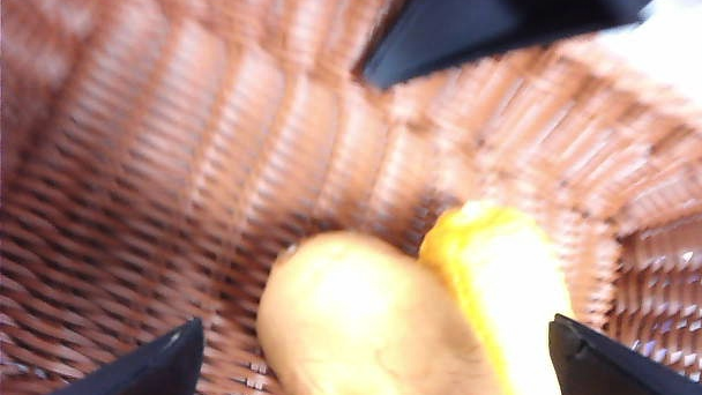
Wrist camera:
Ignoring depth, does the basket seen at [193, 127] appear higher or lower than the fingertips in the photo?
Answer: higher
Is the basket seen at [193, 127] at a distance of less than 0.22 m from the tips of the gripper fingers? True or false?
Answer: true
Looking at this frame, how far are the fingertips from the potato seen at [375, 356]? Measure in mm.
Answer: approximately 24 mm
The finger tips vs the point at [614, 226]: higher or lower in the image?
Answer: lower
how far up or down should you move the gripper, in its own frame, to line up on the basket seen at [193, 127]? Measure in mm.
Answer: up by 39 mm
